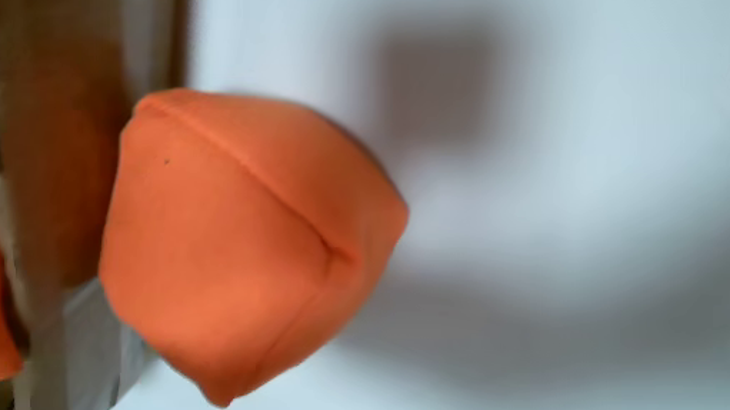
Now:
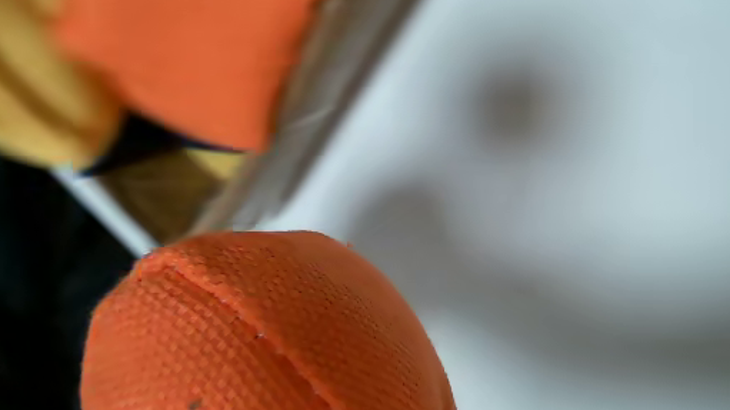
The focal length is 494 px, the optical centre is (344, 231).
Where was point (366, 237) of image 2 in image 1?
hidden
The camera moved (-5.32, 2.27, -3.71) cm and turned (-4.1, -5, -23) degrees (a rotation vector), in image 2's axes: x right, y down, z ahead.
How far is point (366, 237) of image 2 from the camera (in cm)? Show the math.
In image 1: hidden, so can't triangulate
Estimated depth ~ 25.9 cm
